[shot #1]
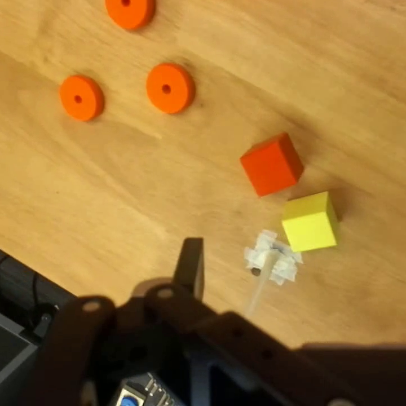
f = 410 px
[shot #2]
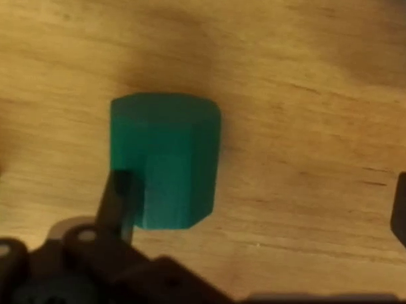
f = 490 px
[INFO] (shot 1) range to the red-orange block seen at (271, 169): 289 mm.
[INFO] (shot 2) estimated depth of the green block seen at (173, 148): 155 mm.
